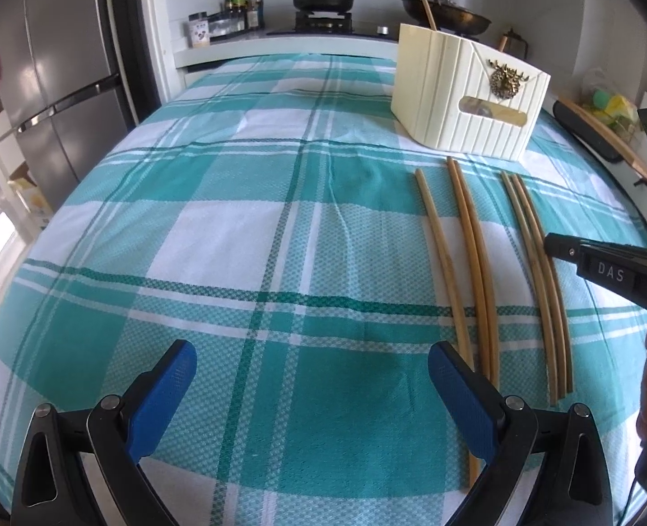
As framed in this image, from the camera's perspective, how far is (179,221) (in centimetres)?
18.0

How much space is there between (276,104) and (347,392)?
340 millimetres

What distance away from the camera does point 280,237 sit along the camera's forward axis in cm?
17.2

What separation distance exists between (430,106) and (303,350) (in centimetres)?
24.6

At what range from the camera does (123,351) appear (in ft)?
0.387

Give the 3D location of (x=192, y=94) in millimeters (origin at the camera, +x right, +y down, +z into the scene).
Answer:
(-225, -295, 382)

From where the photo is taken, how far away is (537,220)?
195 millimetres

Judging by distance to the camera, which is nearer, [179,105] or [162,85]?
[179,105]

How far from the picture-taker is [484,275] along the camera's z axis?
5.99 inches

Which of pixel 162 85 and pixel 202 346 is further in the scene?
pixel 162 85

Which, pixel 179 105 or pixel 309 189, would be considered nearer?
pixel 309 189

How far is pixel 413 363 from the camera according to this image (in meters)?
0.123

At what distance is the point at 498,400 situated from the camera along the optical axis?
66 millimetres

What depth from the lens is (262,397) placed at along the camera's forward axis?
0.366 feet

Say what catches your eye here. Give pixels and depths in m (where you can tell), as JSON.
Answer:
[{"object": "pan", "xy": [443, 10]}, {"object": "chopsticks", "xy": [475, 253], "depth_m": 0.163}, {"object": "tablecloth", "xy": [222, 235], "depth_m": 0.172}, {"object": "fridge", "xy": [56, 77]}, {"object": "holder", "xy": [467, 99], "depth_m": 0.210}]

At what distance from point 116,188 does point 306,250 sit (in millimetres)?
206

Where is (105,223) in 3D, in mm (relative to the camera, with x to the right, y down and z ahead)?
(-181, -33, 179)

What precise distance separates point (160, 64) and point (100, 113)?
29.5cm
